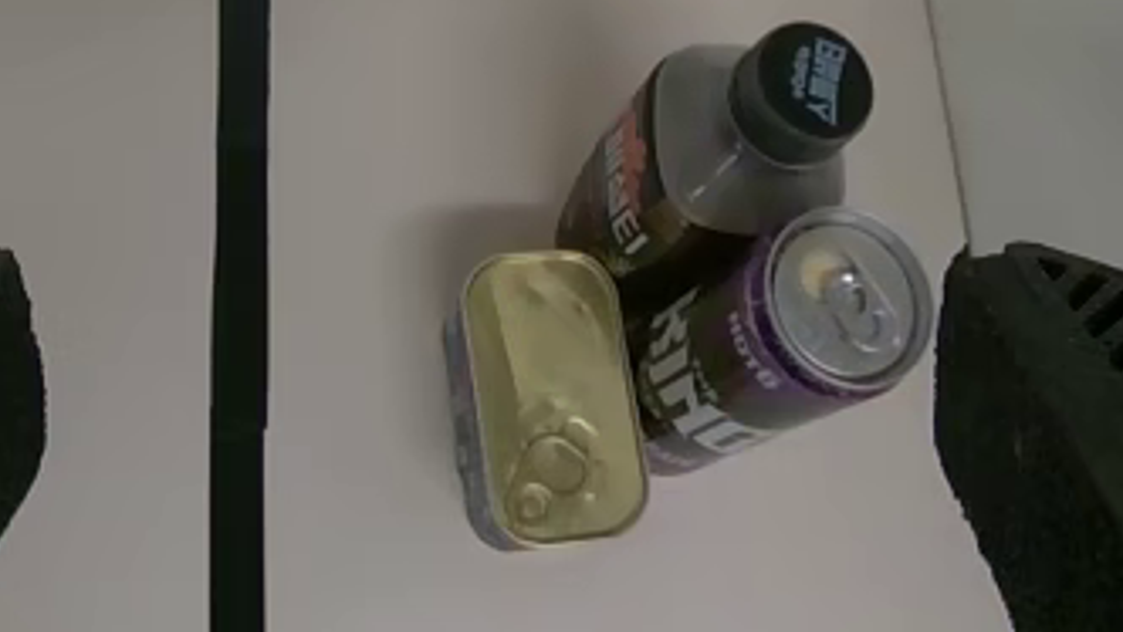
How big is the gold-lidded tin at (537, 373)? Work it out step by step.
Real span: about 9.8 cm
Edge pixels: (521, 255), (562, 543)
Span in the image = sqrt((562 - 521)^2 + (543 - 255)^2) = 291 px
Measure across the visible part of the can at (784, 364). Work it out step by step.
Real span: about 5.1 cm
Edge pixels: (744, 264), (807, 421)
Span in the image = sqrt((807 - 744)^2 + (421 - 264)^2) = 169 px
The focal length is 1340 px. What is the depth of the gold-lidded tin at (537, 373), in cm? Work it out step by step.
Distance = focal length * real span / span in the image = 1340 * 9.8 / 291 = 45.1 cm
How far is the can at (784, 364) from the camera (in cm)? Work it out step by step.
Distance = focal length * real span / span in the image = 1340 * 5.1 / 169 = 40.4 cm
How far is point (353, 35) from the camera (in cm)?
52.8
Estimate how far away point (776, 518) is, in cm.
51.3
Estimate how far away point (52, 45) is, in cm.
48.9
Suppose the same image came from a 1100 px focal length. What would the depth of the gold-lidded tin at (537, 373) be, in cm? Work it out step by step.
Distance = focal length * real span / span in the image = 1100 * 9.8 / 291 = 37.0 cm
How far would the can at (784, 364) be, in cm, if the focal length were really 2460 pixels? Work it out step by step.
Distance = focal length * real span / span in the image = 2460 * 5.1 / 169 = 74.2 cm
